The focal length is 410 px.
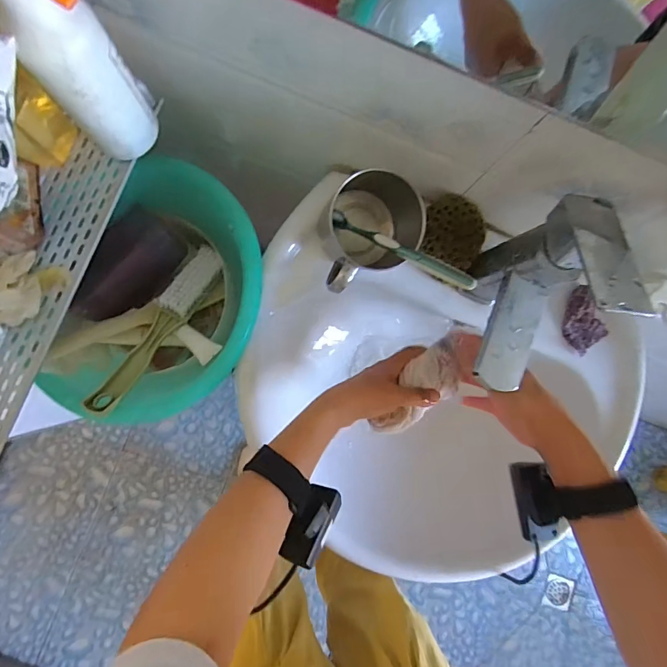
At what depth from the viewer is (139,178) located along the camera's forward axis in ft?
1.473

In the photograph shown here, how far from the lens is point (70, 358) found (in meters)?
0.457

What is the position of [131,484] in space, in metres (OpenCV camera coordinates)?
(-0.546, 0.409, 1.120)

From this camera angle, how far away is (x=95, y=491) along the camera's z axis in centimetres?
111.1

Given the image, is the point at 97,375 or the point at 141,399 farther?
the point at 97,375

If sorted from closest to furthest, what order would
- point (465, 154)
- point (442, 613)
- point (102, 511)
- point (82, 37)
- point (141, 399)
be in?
1. point (82, 37)
2. point (465, 154)
3. point (141, 399)
4. point (102, 511)
5. point (442, 613)

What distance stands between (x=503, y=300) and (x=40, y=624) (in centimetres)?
137.8

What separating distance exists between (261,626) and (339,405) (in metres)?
0.326

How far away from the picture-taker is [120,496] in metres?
1.115

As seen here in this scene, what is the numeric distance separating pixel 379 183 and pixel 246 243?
0.517ft

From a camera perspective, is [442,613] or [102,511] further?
[442,613]

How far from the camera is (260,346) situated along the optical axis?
0.456 metres

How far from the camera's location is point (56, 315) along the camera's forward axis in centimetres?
40.0

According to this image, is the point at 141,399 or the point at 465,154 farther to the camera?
the point at 141,399

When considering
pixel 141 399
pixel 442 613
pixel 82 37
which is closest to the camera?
pixel 82 37

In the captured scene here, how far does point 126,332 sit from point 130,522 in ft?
2.902

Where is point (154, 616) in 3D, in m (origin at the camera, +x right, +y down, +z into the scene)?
(-0.115, 0.183, 0.268)

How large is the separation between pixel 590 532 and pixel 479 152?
1.111ft

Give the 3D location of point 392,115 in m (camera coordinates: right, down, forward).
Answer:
(0.051, -0.189, 0.360)

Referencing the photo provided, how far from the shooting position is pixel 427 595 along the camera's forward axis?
3.986 ft

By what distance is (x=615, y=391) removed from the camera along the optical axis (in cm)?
50.7

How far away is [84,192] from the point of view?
41.6 cm

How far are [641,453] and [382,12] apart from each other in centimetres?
148.0
